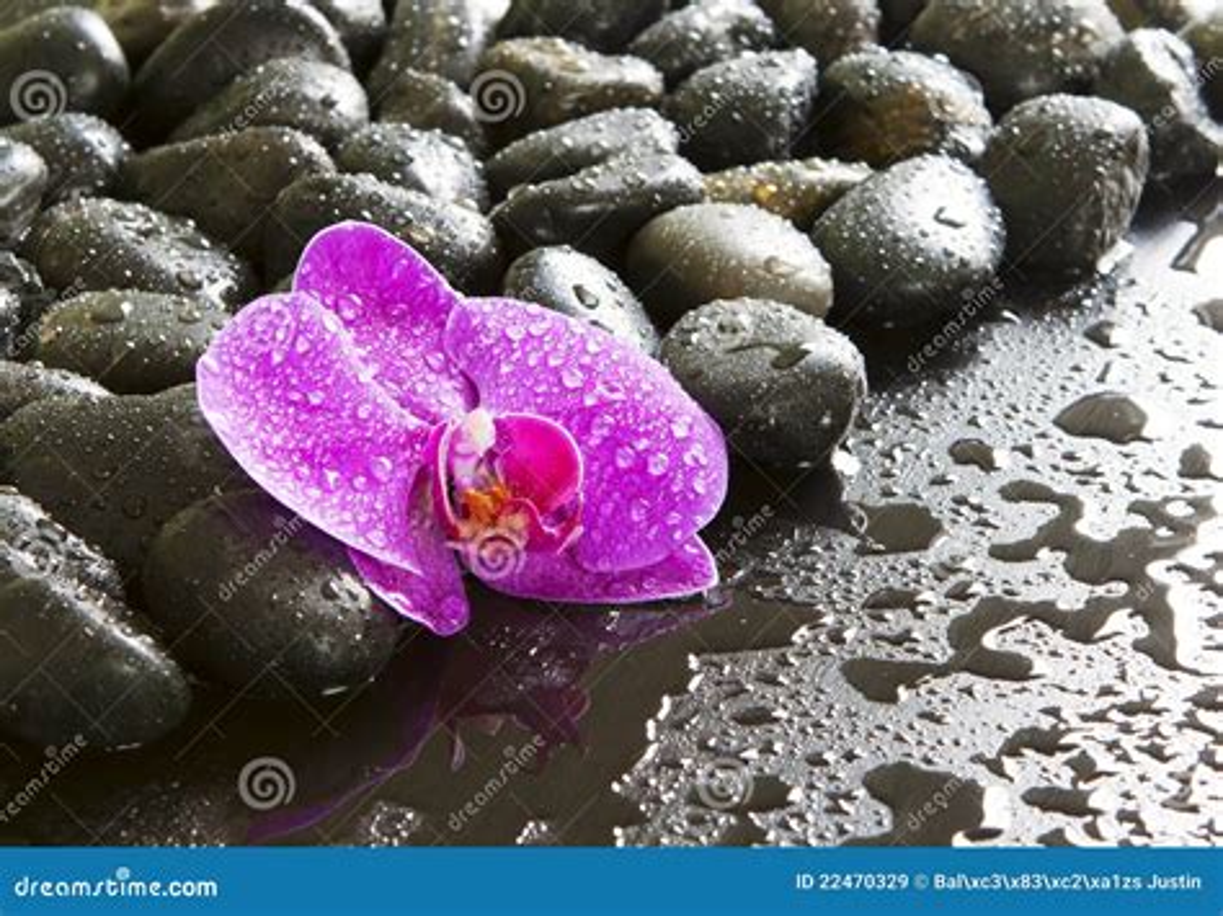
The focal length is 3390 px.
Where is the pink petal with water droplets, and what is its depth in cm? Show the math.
Location: (605, 424)
Endpoints: (481, 300), (700, 527)
Apparent size = sqrt((700 - 481)^2 + (527 - 300)^2) = 315 px
Actual size ≈ 5.0 cm
Distance from the camera = focal length * actual size / apparent size = 3390 * 5.0 / 315 = 53.8 cm
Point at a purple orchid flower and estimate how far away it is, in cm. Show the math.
Location: (463, 434)
Endpoints: (220, 336), (715, 568)
Apparent size = sqrt((715 - 220)^2 + (568 - 336)^2) = 547 px
Actual size ≈ 8.6 cm
Distance from the camera = focal length * actual size / apparent size = 3390 * 8.6 / 547 = 53.3 cm
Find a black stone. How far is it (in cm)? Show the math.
Location: (264, 599)
Endpoints: (153, 543), (383, 664)
Apparent size = sqrt((383 - 153)^2 + (664 - 543)^2) = 260 px
Actual size ≈ 3.9 cm
Distance from the camera = focal length * actual size / apparent size = 3390 * 3.9 / 260 = 50.9 cm
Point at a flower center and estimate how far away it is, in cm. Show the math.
Location: (507, 483)
Endpoints: (434, 450), (579, 519)
Apparent size = sqrt((579 - 434)^2 + (519 - 450)^2) = 161 px
Actual size ≈ 2.5 cm
Distance from the camera = focal length * actual size / apparent size = 3390 * 2.5 / 161 = 52.6 cm
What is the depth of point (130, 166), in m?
0.617
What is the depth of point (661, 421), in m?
0.540
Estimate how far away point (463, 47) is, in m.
0.650
